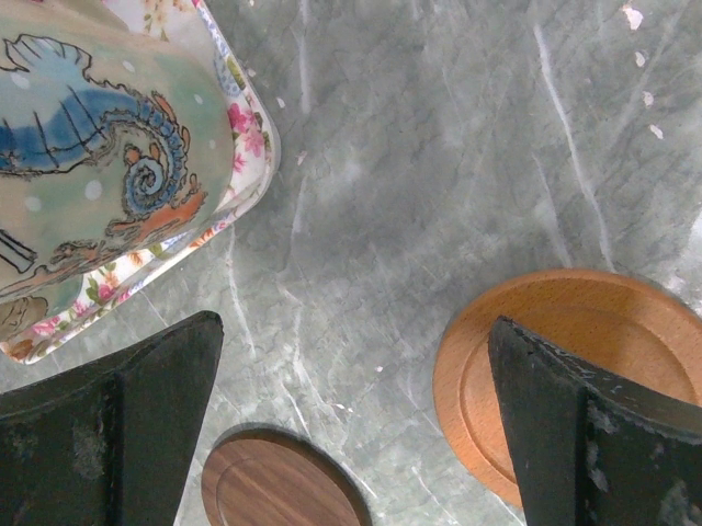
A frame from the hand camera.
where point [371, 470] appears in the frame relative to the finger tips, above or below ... below
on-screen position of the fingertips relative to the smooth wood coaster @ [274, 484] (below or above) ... above
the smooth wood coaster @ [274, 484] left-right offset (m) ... left by 0.038
